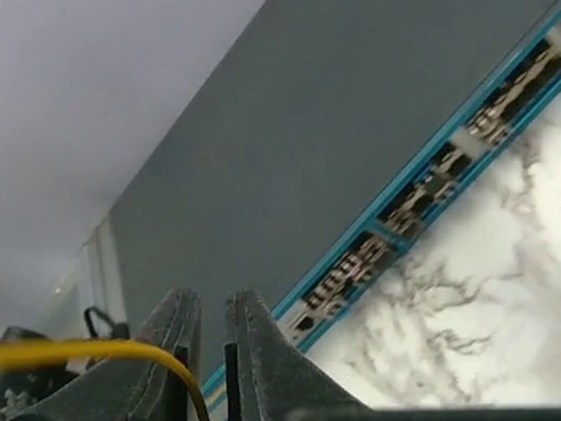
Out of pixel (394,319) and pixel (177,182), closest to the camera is pixel (394,319).
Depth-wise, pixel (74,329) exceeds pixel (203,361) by 28 cm.
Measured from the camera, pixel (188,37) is 66 cm away.
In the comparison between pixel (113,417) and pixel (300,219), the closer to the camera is pixel (113,417).
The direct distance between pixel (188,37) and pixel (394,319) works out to 42 cm.
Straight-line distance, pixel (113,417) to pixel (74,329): 65 cm.
